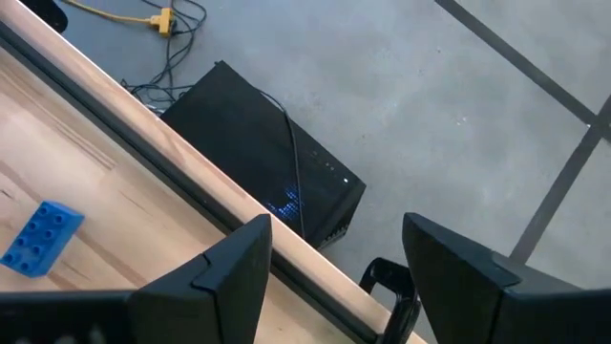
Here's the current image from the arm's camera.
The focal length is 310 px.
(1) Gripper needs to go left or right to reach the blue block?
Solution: left
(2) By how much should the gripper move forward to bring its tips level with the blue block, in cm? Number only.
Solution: 14.1
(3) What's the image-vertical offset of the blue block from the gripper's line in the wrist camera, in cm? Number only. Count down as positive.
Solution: +11.6
